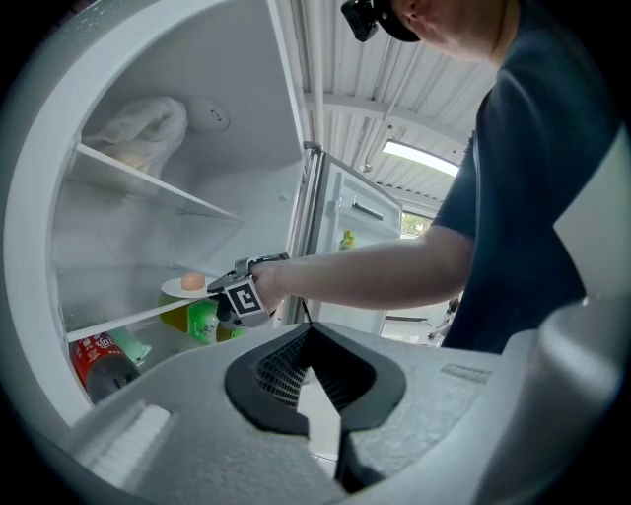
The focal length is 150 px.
> What's the range from the camera to pixel x=281, y=239 in inches?
roughly 16.5 inches
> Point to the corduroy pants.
corduroy pants not visible
